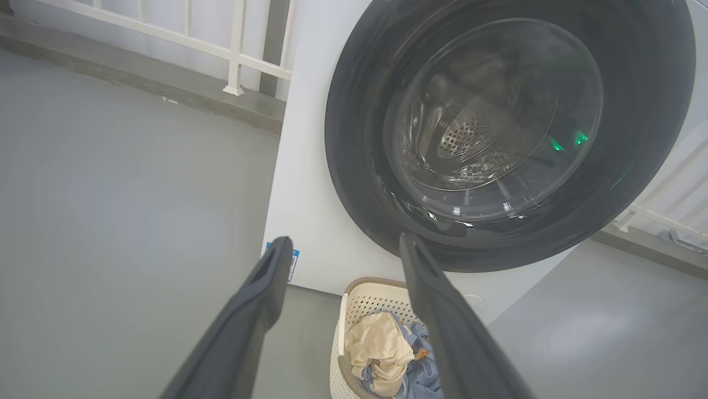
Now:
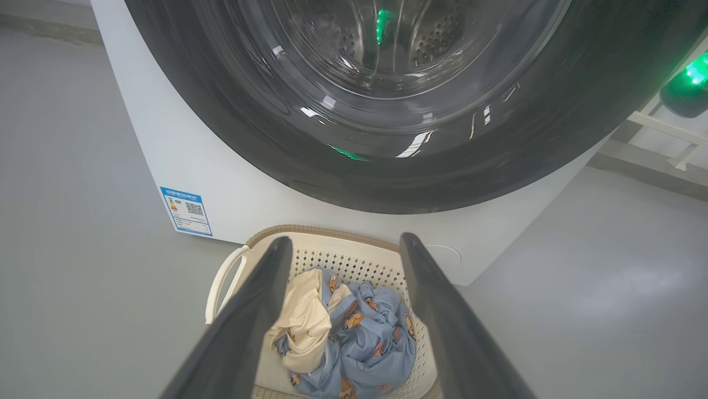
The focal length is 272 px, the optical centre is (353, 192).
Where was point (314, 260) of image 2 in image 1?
[379, 305]
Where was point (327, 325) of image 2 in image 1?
[412, 356]
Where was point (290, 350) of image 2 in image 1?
[377, 378]
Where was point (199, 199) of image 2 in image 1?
[297, 253]
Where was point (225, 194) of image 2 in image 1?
[321, 250]
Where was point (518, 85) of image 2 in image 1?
[546, 202]
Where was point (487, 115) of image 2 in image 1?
[526, 216]
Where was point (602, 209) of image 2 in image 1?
[564, 266]
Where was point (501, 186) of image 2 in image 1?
[531, 259]
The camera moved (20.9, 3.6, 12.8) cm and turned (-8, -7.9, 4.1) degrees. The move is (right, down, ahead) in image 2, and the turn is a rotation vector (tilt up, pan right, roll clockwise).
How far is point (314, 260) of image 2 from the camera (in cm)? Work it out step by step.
In image 1: (379, 305)
Lens distortion: small
Without the rotation = (379, 305) rotated by (8, 7.9, -4.1) degrees = (422, 261)
Parallax in x = 422 − 314 = 108 px
Pixels from centre = 422 − 353 = 69 px
Depth = (focal length × move right − pixels from centre × move ahead) / parallax = (272 × 20.9 − 69 × 12.8) / 108 = (5684.8 − 883.2) / 108 = 4801.6 / 108 = 44.5 cm
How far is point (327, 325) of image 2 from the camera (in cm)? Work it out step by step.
In image 1: (412, 356)
Lens distortion: small
Without the rotation = (412, 356) rotated by (8, 7.9, -4.1) degrees = (457, 308)
Parallax in x = 457 − 327 = 130 px
Pixels from centre = 457 − 353 = 104 px
Depth = (focal length × move right − pixels from centre × move ahead) / parallax = (272 × 20.9 − 104 × 12.8) / 130 = (5684.8 − 1331.2) / 130 = 4353.6 / 130 = 33.5 cm
